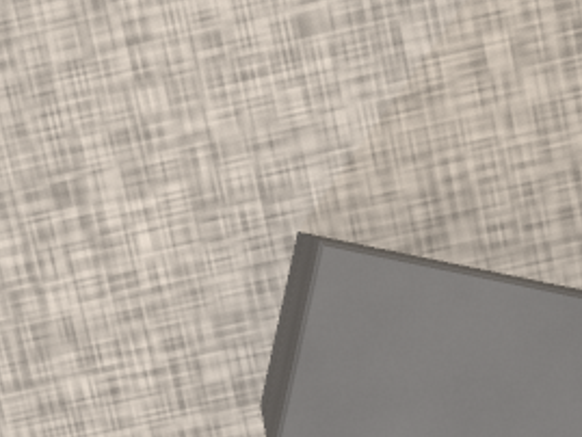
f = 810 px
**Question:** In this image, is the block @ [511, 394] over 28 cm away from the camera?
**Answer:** no

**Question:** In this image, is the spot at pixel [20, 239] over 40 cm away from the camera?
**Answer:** no

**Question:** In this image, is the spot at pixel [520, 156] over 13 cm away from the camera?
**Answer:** yes

